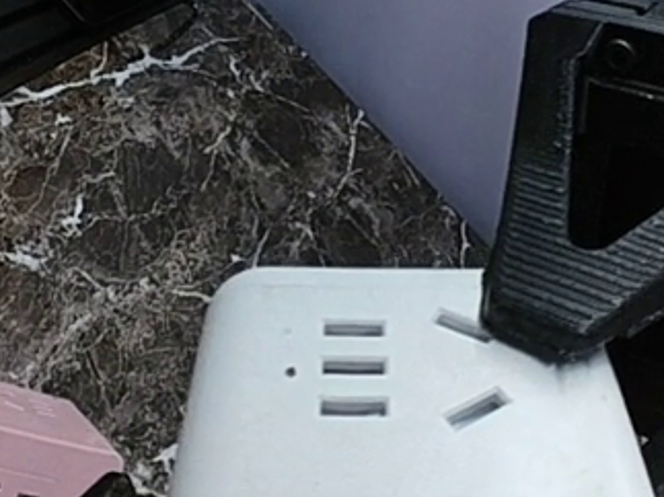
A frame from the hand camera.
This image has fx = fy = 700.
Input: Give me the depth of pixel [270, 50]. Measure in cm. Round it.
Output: 65 centimeters
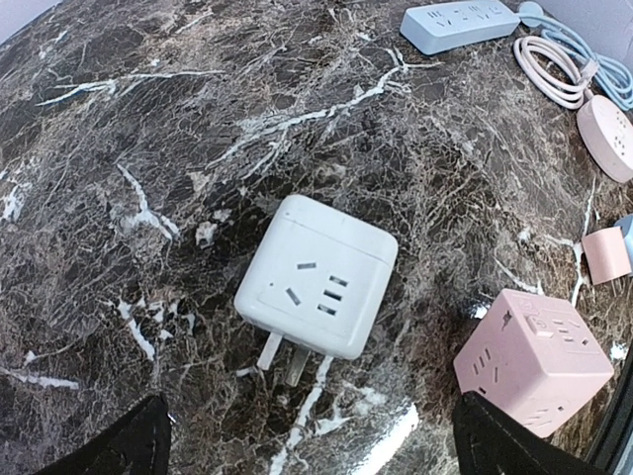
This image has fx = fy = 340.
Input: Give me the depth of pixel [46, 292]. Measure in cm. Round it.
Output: 17 centimeters
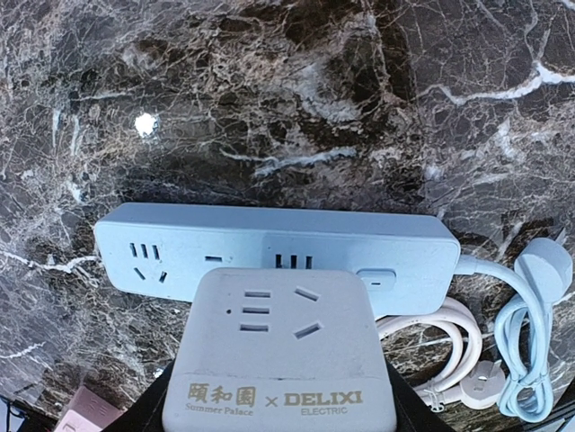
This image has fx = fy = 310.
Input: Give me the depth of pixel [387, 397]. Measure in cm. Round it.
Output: 6 centimeters
